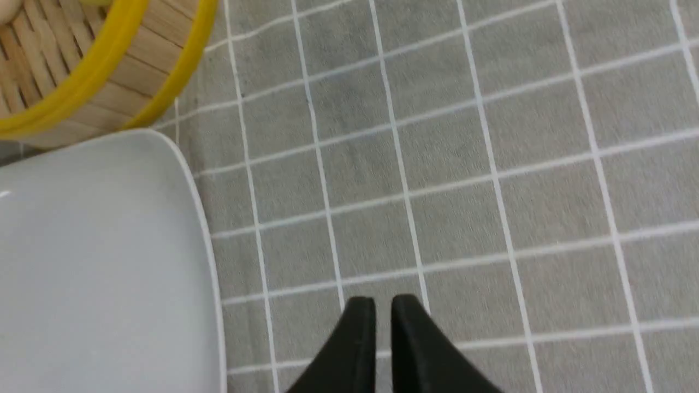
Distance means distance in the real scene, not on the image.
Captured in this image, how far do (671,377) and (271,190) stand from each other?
0.235 metres

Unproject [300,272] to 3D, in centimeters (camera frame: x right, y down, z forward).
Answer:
(-3.6, 4.1, 30.0)

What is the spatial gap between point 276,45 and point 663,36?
21.6cm

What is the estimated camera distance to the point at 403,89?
0.287 meters

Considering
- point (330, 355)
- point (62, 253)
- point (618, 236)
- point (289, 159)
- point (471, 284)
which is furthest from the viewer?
point (62, 253)

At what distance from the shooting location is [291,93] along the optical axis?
311 millimetres

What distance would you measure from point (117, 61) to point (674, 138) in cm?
30.0

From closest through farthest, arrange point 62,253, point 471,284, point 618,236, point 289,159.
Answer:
point 618,236
point 471,284
point 289,159
point 62,253

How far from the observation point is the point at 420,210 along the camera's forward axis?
0.278m

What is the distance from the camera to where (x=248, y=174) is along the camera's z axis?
1.042 feet

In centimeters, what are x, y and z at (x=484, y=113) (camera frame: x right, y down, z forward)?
(6.8, -5.0, 27.0)

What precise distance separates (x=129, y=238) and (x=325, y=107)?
0.161m

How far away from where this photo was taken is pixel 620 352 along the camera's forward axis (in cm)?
24.1

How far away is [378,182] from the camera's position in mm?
288

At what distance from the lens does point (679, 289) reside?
0.768ft

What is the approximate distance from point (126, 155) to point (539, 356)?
0.279 m

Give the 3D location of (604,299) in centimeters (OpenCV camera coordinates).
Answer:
(12.0, 4.6, 24.4)

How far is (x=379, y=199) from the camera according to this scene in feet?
0.942

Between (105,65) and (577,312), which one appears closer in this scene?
(577,312)

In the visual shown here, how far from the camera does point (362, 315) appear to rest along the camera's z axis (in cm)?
10.2

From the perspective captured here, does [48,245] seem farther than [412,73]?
Yes

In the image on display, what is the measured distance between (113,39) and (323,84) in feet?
0.395
